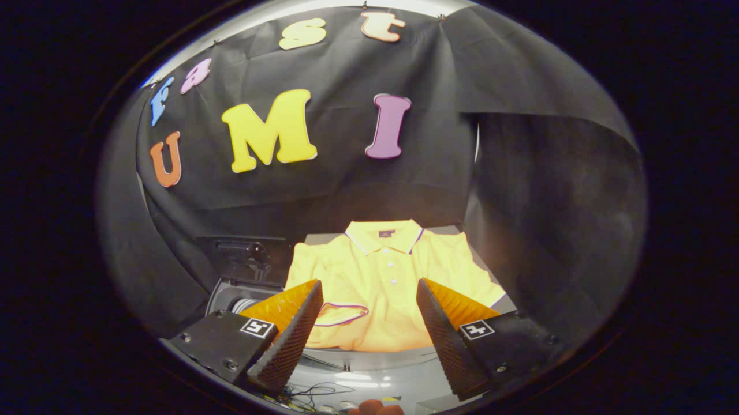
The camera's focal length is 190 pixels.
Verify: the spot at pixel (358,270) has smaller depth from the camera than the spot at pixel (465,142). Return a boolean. true
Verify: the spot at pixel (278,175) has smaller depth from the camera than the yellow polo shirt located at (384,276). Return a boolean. false
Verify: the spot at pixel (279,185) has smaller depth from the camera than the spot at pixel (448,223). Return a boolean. true
